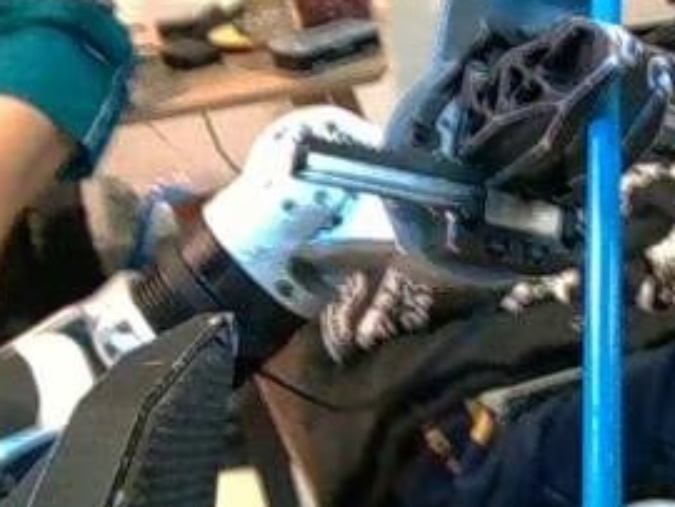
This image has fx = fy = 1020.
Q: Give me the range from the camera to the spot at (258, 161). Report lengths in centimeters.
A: 37.7cm
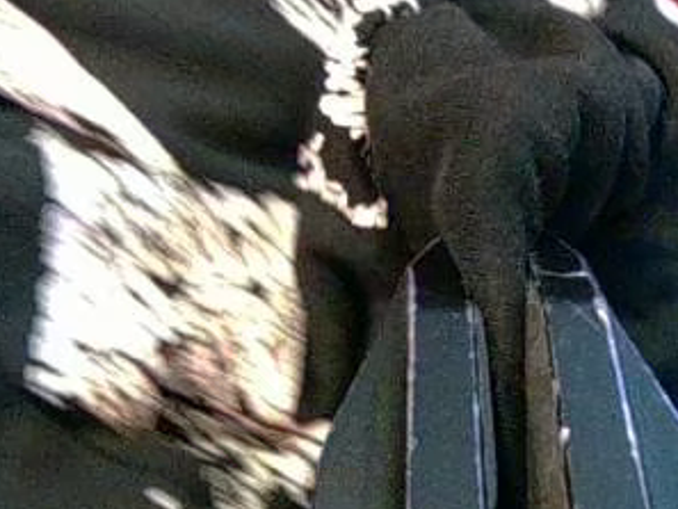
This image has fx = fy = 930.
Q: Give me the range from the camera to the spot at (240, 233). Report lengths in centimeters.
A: 14.5cm
